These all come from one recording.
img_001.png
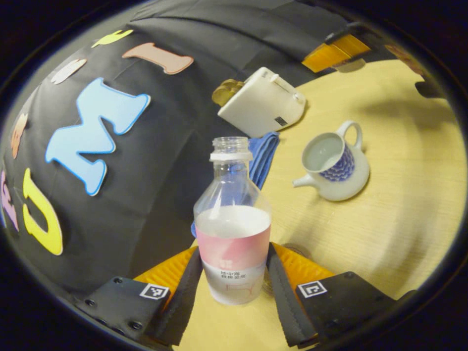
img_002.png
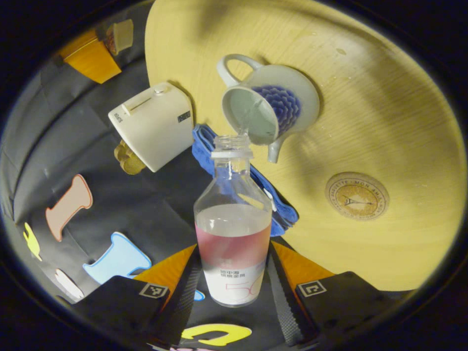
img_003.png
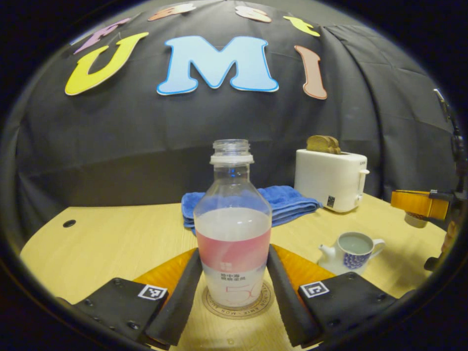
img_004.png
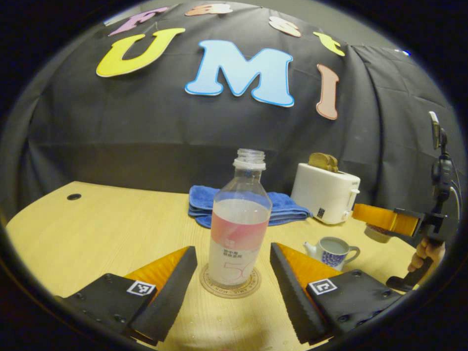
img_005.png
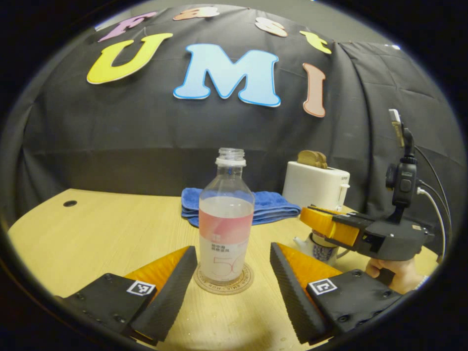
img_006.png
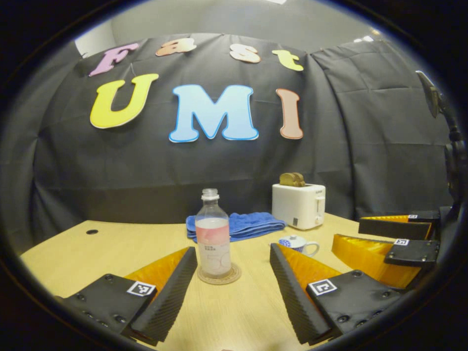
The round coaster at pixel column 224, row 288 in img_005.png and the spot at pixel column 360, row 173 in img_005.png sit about 86.7cm from each other.
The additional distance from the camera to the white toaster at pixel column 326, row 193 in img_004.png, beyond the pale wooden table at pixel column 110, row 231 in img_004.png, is 15.1cm.
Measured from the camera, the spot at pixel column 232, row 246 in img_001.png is 9.6cm away.
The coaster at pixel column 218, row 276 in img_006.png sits 25.1cm from the camera.
